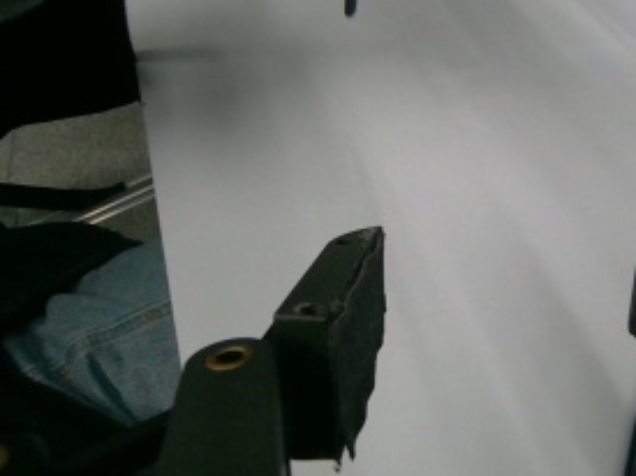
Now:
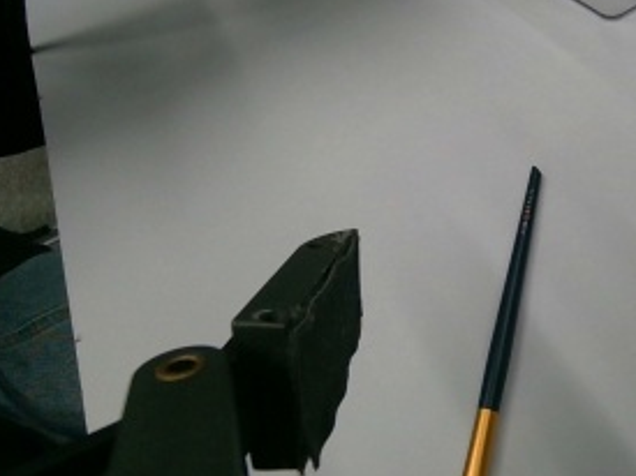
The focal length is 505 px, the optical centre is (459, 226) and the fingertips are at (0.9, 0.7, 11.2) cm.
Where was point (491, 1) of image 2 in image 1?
[619, 32]
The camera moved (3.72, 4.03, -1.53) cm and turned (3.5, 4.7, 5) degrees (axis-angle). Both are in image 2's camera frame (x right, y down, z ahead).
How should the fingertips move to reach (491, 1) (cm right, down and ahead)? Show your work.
Same point in image 1: (619, 32)
Lens distortion: small
With the camera's turn undone = (619, 32) rotated by (-3.5, -4.7, -5) degrees = (556, 59)
Shift in x = 556 − 491 = 65 px
Pixels from centre = 556 − 459 = 97 px
Depth = (focal length × move right − pixels from centre × move ahead) / shift = (505 × 3.72 − 97 × (-1.53)) / 65 = (1878.6 − (-148.41)) / 65 = 2027.01 / 65 = 31.2 cm
Right of the camera = (x − centre x) × depth / focal length = (491 − 459) × 31.2 / 505 = 2.0 cm
Down from the camera = (y − centre y) × depth / focal length = (1 − 226) × 31.2 / 505 = -13.9 cm
From the fingertips = (right, down, depth) − fingertips = (2.0, -13.9, 31.2) − (0.9, 0.7, 11.2) = (1.1, -14.6, 20.0) cm
Between the fingers? no
